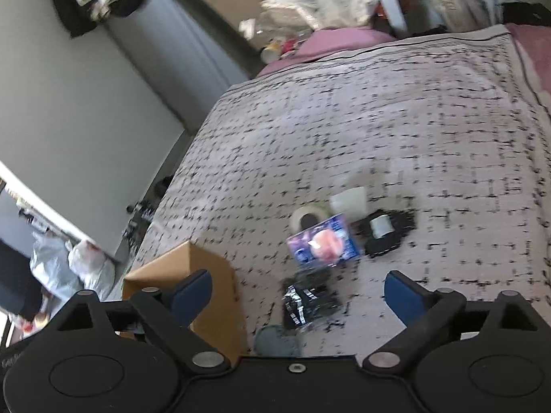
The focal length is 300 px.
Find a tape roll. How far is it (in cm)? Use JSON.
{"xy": [307, 216], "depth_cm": 37.3}
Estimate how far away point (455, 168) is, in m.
0.34
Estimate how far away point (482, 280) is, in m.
0.26
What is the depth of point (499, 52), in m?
0.42
